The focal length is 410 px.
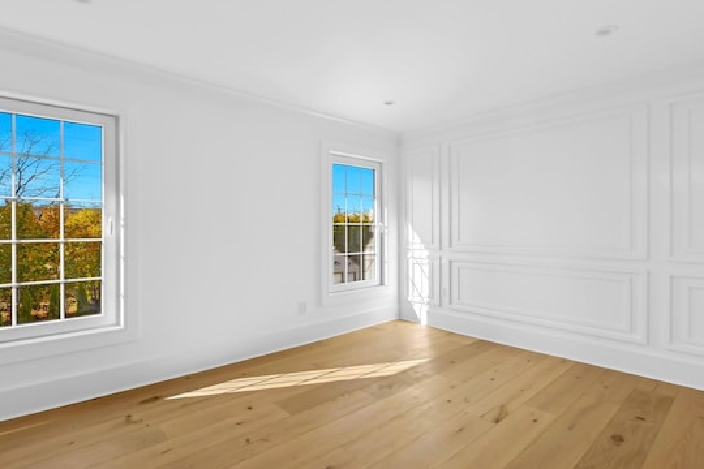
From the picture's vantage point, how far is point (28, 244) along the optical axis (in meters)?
2.75

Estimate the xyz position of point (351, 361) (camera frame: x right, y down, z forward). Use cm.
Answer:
(-1, 112, 370)

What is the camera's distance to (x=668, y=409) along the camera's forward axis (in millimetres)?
2752

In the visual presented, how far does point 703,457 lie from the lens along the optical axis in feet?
7.25

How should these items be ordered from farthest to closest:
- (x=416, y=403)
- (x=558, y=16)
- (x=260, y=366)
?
(x=260, y=366) > (x=416, y=403) > (x=558, y=16)

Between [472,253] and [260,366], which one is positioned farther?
[472,253]

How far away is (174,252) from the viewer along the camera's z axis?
3324 millimetres

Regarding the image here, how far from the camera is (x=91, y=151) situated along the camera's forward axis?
2991 mm

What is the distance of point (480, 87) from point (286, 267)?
242cm

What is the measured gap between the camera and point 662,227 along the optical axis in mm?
3209

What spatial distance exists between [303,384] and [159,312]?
126 cm

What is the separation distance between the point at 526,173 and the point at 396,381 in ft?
7.62

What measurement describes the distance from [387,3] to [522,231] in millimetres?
2689

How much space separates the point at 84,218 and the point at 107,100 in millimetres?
866

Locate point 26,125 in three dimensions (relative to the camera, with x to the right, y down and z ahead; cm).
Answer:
(-217, -73, 273)

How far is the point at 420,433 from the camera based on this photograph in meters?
2.47

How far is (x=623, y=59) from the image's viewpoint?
2900 millimetres

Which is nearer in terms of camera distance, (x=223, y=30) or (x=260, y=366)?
(x=223, y=30)

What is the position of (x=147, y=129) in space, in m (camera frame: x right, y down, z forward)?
(-1.58, -0.81, 3.16)

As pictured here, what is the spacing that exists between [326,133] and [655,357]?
11.6 feet

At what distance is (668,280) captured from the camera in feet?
10.5

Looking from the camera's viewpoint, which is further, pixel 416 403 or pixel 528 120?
pixel 528 120

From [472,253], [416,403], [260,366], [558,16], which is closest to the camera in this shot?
[558,16]
